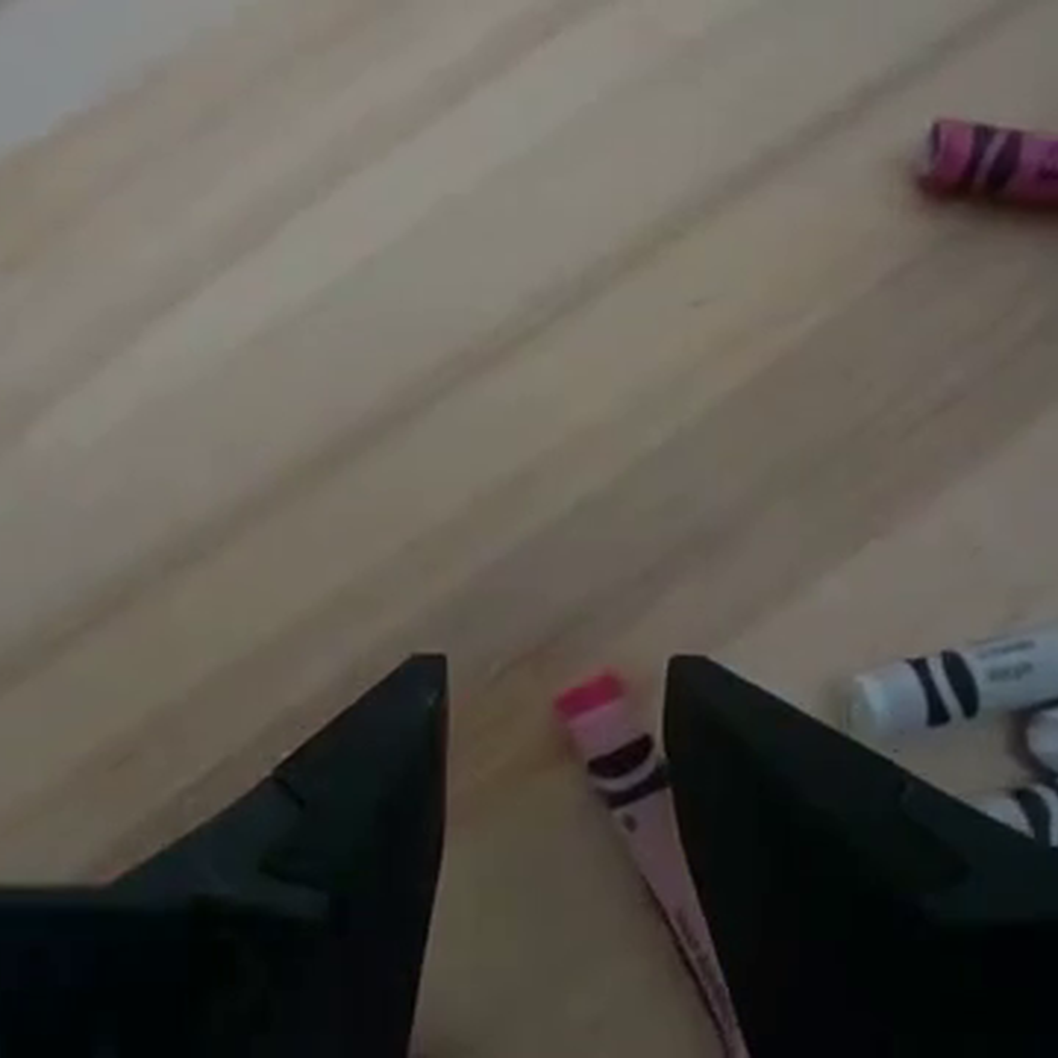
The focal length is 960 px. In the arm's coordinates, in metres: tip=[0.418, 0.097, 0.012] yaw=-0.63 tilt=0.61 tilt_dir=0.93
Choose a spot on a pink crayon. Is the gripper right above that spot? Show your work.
Pink crayon: pixel (624, 800)
Spot straight below the gripper: (556, 711)
Gap right in the image: about 0.008 m
Gap up in the image: about -0.010 m
Image right, in the arm's axes = (cos(yaw), sin(yaw)) = (cos(-0.63), sin(-0.63)) = (0.808, -0.589)
Image up, in the arm's axes = (-sin(yaw), cos(yaw)) = (0.589, 0.808)
Move = gap right * image right + gap up * image up = 0.008 * (0.808, -0.589) + (-0.010) * (0.589, 0.808) = (0.001, -0.013) m
Target = tip + move = (0.418, 0.097) + (0.001, -0.013) = (0.419, 0.084) m
Distance to move = sqrt(0.001^2 + (-0.013)^2) = 0.013 m
Lined up (within 0.02 m)? 0.013 < 0.02, so yes
